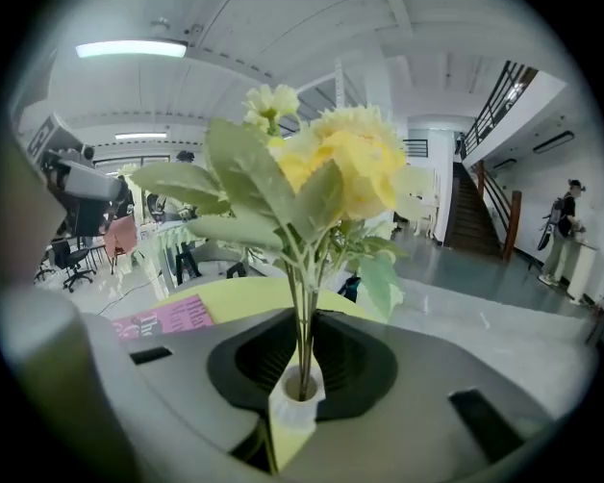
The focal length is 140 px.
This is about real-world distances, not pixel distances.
Now find how far pixel (x=279, y=279) is from pixel (x=324, y=104). Roughly is fine.
1499 mm
What distance is there between pixel (x=242, y=296) and pixel (x=276, y=301)? Roughly is fine.
100 mm
Which is at less depth: pixel (x=242, y=296) or pixel (x=324, y=104)?
pixel (x=242, y=296)
camera to pixel (x=430, y=208) distance pls
Roughly is fine.
2601 mm
